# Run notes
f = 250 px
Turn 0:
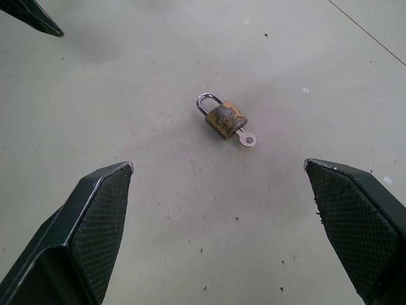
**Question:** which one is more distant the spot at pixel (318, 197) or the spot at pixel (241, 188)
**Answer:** the spot at pixel (241, 188)

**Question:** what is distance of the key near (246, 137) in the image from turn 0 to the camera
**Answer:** roughly 18.8 centimetres

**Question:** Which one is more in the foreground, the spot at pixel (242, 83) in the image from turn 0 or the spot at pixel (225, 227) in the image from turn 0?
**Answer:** the spot at pixel (225, 227) in the image from turn 0

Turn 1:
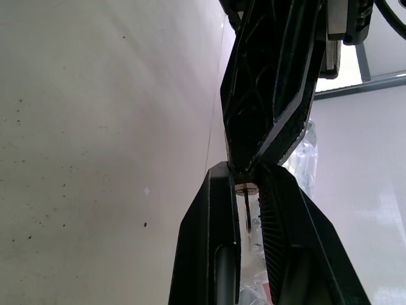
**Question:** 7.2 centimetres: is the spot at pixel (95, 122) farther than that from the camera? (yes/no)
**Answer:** yes

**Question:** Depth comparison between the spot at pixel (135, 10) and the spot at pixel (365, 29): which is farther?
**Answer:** the spot at pixel (135, 10)

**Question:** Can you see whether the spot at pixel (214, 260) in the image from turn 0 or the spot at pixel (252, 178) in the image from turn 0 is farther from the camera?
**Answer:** the spot at pixel (252, 178) in the image from turn 0

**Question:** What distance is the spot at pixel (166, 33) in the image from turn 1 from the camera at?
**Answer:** roughly 28.1 centimetres

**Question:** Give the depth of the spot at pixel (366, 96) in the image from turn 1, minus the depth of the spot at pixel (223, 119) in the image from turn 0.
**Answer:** 70.2 centimetres

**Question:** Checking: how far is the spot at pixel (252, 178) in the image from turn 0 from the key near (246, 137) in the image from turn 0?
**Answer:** roughly 3.2 centimetres

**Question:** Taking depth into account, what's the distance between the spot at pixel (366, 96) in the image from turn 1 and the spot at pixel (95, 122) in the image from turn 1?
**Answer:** roughly 100.3 centimetres

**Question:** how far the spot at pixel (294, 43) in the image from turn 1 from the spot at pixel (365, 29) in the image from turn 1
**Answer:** roughly 5.0 centimetres

